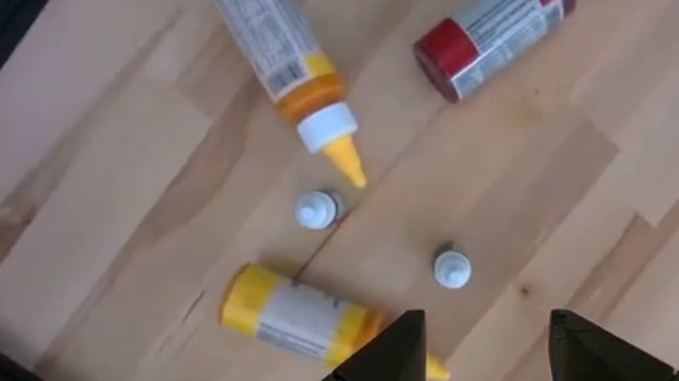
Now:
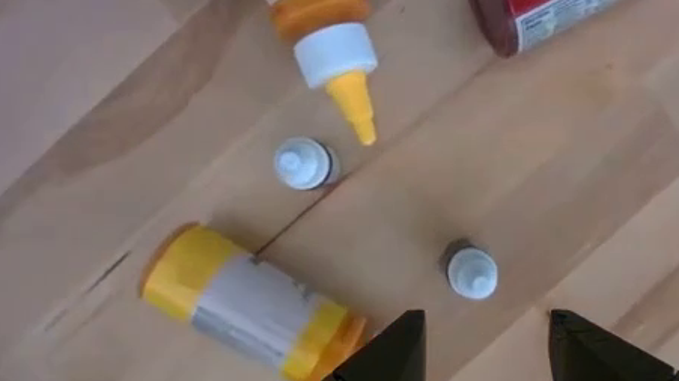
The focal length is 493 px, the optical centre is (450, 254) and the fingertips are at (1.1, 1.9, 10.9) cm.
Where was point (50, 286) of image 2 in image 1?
[154, 323]
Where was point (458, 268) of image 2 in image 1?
[439, 268]
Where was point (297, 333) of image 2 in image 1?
[333, 332]
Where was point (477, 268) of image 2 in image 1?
[452, 266]
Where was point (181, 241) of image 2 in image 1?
[242, 278]
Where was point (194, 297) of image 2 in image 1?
[256, 316]
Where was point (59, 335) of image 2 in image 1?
[166, 358]
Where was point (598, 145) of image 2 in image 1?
[538, 154]
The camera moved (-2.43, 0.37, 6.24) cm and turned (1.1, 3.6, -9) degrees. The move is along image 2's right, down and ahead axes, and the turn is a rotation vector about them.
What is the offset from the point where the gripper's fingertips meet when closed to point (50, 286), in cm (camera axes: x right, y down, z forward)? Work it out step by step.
Same point in image 1: (154, 323)
Lens distortion: small
With the camera's turn undone = (154, 323) rotated by (-1.1, -3.6, 9) degrees = (101, 284)
Disparity in x = 101 - 50 = 51 px
Pixels from centre = 101 - 450 = -349 px
Depth = (focal length × move right - pixels from centre × move ahead) / disparity = (493 × (-2.43) - (-349) × 6.24) / 51 = (-1197.99 - (-2177.76)) / 51 = 979.77 / 51 = 19.2 cm
Right of the camera ≈ -15.8 cm
Down from the camera ≈ 1.3 cm
Offset = (right, down, depth) - fingertips = (-15.8, 1.3, 19.2) - (1.1, 1.9, 10.9) = (-16.9, -0.6, 8.3) cm
Between the fingers? no
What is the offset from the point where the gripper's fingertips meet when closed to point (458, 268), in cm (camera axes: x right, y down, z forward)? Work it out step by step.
Same point in image 1: (439, 268)
Lens distortion: small
With the camera's turn undone = (439, 268) rotated by (-1.1, -3.6, 9) degrees = (405, 273)
Disparity in x = 405 - 458 = -53 px
Pixels from centre = 405 - 450 = -45 px
Depth = (focal length × move right - pixels from centre × move ahead) / disparity = (493 × (-2.43) - (-45) × 6.24) / (-53) = (-1197.99 - (-280.8)) / (-53) = -917.19 / (-53) = 17.3 cm
Right of the camera = (x - centre x) × depth / focal length = (458 - 450) × 17.3 / 493 = 0.3 cm
Down from the camera = (y - centre y) × depth / focal length = (268 - 254) × 17.3 / 493 = 0.5 cm
Offset = (right, down, depth) - fingertips = (0.3, 0.5, 17.3) - (1.1, 1.9, 10.9) = (-0.8, -1.4, 6.4) cm
Between the fingers? no
